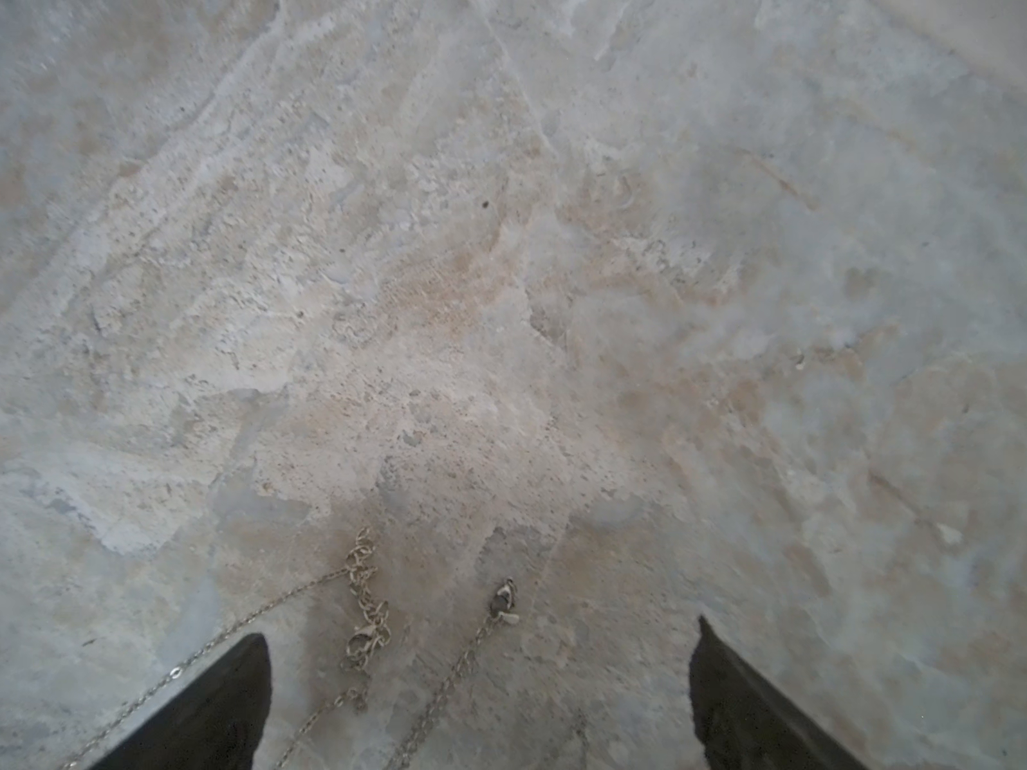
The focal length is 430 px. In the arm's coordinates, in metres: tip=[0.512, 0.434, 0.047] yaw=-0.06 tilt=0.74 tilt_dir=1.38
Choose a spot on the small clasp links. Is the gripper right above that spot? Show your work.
Small clasp links: pixel (367, 613)
Where the gripper would land: (467, 633)
Error right in the picture ≈ -0.027 m
Error up in the picture ≈ 0.005 m
Picture right, in the arm's axes = (cos(yaw), sin(yaw)) = (cos(-0.06), sin(-0.06)) = (0.998, -0.060)
Picture up, in the arm's axes = (-sin(yaw), cos(yaw)) = (0.060, 0.998)
Move = error right × picture right + error up × picture up = -0.027 × (0.998, -0.060) + 0.005 × (0.060, 0.998) = (-0.027, 0.007) m
Target = tip + move = (0.512, 0.434) + (-0.027, 0.007) = (0.485, 0.441) m
Length of the move = √((-0.027)² + 0.007²) = 0.028 m
Lined up (within 0.02 m)? 0.028 ≥ 0.02, so no
